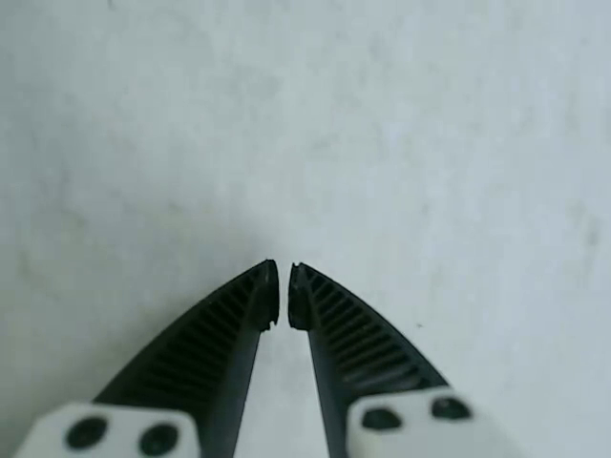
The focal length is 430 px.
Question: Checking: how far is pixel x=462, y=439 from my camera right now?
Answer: 76 mm.

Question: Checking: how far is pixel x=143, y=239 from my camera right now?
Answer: 149 mm.

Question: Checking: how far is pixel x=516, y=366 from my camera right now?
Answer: 190 mm.

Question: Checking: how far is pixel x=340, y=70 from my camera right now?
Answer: 171 mm.

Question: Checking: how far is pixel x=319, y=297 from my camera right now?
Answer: 115 mm.

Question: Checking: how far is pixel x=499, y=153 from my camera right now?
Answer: 185 mm.

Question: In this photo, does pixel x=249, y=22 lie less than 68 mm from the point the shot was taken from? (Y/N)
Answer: N.

